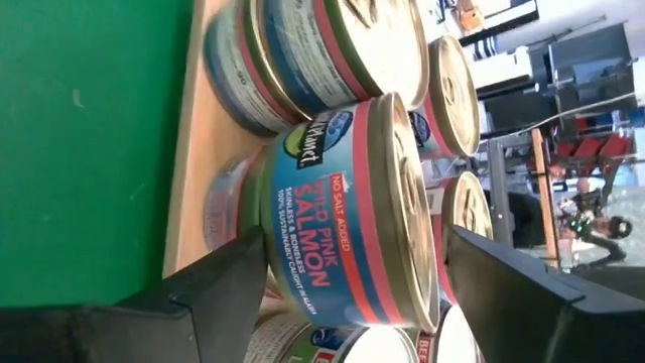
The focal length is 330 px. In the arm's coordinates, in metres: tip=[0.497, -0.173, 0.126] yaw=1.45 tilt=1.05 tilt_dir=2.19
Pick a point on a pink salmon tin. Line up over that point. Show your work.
Pink salmon tin: at (347, 211)
Going straight down, the gripper lands at: (358, 237)
Offset right in the picture ≈ -0.018 m
Offset up in the picture ≈ 0.005 m
Picture right, in the arm's axes = (cos(yaw), sin(yaw)) = (cos(1.45), sin(1.45)) = (0.121, 0.993)
Picture up, in the arm's axes = (-sin(yaw), cos(yaw)) = (-0.993, 0.121)
Move = offset right * picture right + offset up * picture up = -0.018 * (0.121, 0.993) + 0.005 * (-0.993, 0.121) = (-0.007, -0.017) m
Target = tip + move = (0.497, -0.173) + (-0.007, -0.017) = (0.490, -0.190) m
Length of the move = sqrt((-0.007)^2 + (-0.017)^2) = 0.018 m
Already lined up (within 0.02 m)? 0.018 < 0.02, so yes
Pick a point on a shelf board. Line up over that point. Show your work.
Shelf board: at (186, 172)
Going straight down, the gripper lands at: (358, 237)
Offset right in the picture ≈ -0.020 m
Offset up in the picture ≈ 0.031 m
Picture right, in the arm's axes = (cos(yaw), sin(yaw)) = (cos(1.45), sin(1.45)) = (0.121, 0.993)
Picture up, in the arm's axes = (-sin(yaw), cos(yaw)) = (-0.993, 0.121)
Move = offset right * picture right + offset up * picture up = -0.020 * (0.121, 0.993) + 0.031 * (-0.993, 0.121) = (-0.033, -0.016) m
Target = tip + move = (0.497, -0.173) + (-0.033, -0.016) = (0.464, -0.189) m
Length of the move = sqrt((-0.033)^2 + (-0.016)^2) = 0.037 m
Already lined up (within 0.02 m)? 0.037 >= 0.02, so no
